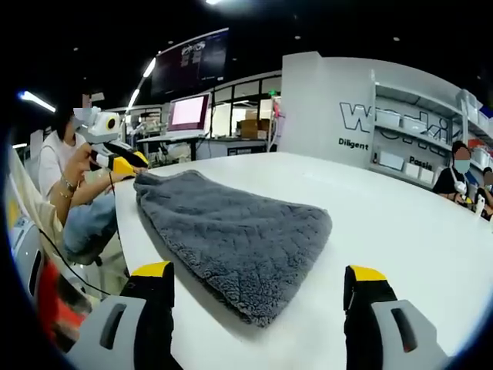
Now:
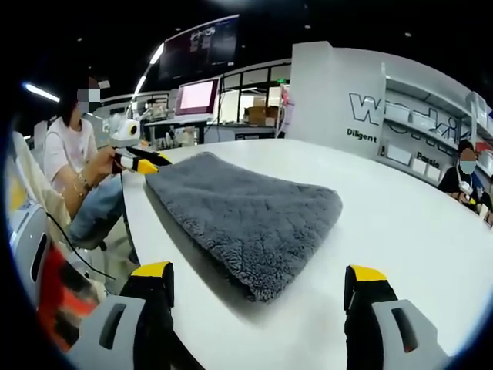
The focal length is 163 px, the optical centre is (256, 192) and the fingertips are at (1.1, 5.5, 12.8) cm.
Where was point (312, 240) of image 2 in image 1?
[305, 266]
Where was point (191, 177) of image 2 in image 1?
[180, 200]
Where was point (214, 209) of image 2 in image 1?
[208, 237]
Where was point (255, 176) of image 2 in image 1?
[245, 196]
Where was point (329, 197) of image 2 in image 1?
[320, 218]
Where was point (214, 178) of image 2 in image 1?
[203, 200]
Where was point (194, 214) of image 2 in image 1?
[189, 242]
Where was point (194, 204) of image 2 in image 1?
[187, 231]
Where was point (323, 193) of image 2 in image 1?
[314, 213]
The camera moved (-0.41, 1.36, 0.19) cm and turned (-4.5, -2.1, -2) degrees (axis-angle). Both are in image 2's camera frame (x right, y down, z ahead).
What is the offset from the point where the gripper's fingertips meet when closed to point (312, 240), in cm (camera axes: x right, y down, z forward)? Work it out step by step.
Match in image 1: (305, 266)
Lens distortion: too large to triangulate
Depth by eye ~ 13.1 cm
Right of the camera ~ 4.8 cm
Down from the camera ~ 4.1 cm
From the fingertips = (right, down, depth) - fingertips = (4.8, 4.1, 13.1) - (1.1, 5.5, 12.8) = (3.7, -1.4, 0.3) cm
Between the fingers? maybe
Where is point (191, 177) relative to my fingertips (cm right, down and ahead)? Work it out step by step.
Match in image 1: (180, 200)
Lens distortion: small
With the camera's turn undone = (180, 200) rotated by (4.5, 2.1, 2) degrees = (187, 185)
Parallax in y = 185 - 177 = 8 px, too small to triangulate
Depth by eye ~ 25.7 cm
Right of the camera ~ -10.8 cm
Down from the camera ~ -2.5 cm
From the fingertips = (right, down, depth) - fingertips = (-10.8, -2.5, 25.7) - (1.1, 5.5, 12.8) = (-11.9, -8.0, 12.9) cm
Between the fingers? no
